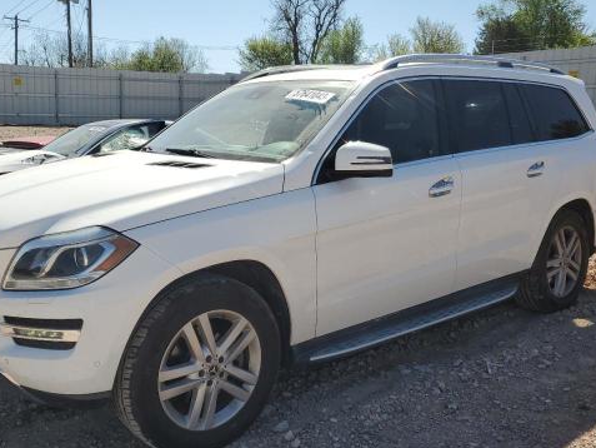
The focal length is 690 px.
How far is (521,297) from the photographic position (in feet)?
17.7

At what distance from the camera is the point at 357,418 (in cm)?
374

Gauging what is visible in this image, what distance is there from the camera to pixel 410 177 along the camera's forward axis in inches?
160

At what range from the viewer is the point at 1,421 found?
359 centimetres

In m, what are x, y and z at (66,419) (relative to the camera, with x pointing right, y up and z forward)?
(-1.24, -1.05, 3.62)

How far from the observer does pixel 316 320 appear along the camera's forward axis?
144 inches

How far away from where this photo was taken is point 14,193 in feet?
11.1

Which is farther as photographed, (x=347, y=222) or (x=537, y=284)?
(x=537, y=284)

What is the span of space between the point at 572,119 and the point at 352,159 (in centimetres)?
283

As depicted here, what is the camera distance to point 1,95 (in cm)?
3200

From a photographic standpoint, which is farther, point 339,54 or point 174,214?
point 339,54

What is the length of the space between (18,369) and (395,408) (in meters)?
2.05

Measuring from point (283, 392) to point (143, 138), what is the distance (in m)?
5.36

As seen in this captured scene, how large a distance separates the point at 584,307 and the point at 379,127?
9.14 ft

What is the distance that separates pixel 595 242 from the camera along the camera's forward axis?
5724 millimetres

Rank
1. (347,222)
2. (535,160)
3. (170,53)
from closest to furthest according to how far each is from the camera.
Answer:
(347,222)
(535,160)
(170,53)

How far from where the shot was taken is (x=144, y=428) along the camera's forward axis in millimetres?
3038

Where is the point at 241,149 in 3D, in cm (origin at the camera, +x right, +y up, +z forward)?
(-32, 42, 389)

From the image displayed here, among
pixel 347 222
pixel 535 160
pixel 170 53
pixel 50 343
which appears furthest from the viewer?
pixel 170 53

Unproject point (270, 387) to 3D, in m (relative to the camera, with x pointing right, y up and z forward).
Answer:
(-0.14, -0.83, 3.49)

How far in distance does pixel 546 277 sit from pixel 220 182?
3071mm

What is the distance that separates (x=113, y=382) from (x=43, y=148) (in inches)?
268

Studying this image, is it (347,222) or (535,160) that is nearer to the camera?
(347,222)
